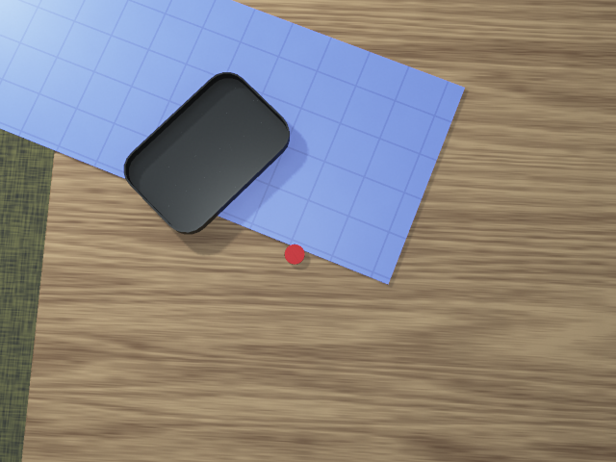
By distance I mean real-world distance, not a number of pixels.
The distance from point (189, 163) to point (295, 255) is 157 millimeters.
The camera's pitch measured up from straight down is 9 degrees.
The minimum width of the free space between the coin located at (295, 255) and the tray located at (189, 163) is 79 millimeters.
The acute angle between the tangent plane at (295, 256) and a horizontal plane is 0 degrees.
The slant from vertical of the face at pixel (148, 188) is 90 degrees.
